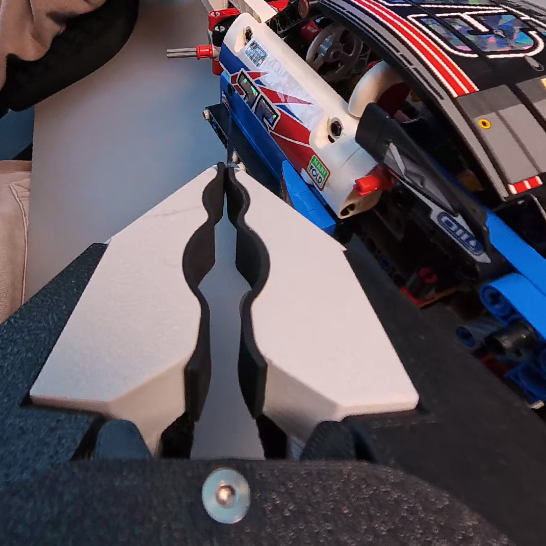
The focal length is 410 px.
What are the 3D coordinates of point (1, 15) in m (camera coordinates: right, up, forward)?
(-0.242, 0.230, 0.309)

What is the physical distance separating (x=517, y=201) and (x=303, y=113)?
0.07m

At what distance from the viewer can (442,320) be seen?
0.12 metres

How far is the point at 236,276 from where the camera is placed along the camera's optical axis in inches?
8.97

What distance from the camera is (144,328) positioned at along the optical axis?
7.6 centimetres

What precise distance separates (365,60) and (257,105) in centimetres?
4.2

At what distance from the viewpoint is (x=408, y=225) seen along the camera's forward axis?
12.7 centimetres

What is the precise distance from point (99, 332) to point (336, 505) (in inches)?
1.83

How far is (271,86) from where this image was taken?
14.1cm

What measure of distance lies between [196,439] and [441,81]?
0.19 meters

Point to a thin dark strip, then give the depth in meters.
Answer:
(230,142), 0.177 meters

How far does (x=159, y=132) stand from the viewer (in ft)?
0.94

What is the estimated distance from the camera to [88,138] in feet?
1.05

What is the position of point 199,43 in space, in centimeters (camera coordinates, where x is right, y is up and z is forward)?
(-5.9, 18.2, 29.4)

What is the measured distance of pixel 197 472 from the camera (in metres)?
0.06
